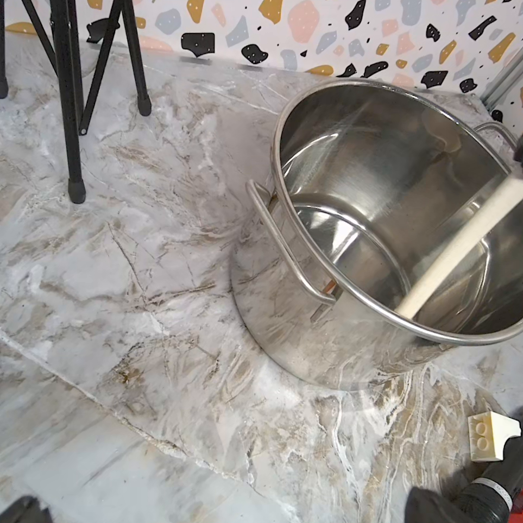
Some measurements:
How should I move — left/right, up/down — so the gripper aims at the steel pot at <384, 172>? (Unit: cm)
18.9 centimeters right, 2.3 centimeters up
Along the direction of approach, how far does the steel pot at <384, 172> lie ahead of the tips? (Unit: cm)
39.8 centimeters
